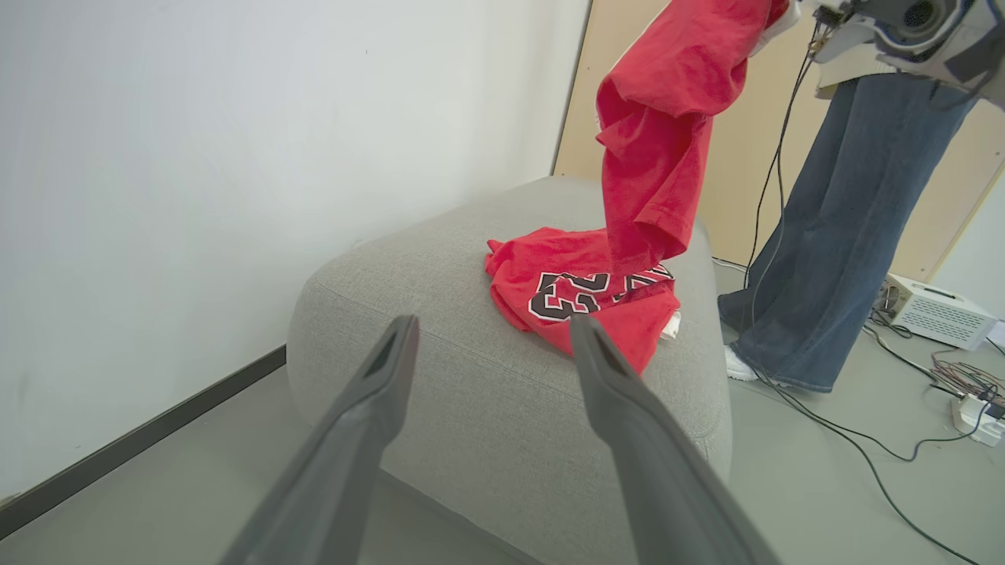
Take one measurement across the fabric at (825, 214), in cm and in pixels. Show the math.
Real size: about 25.6 cm
Edge pixels: (789, 196), (894, 249)
Size in the image = sqrt((894 - 789)^2 + (249 - 196)^2) = 118 px
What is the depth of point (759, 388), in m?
1.00
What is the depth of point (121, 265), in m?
0.48
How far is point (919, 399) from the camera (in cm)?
107.7
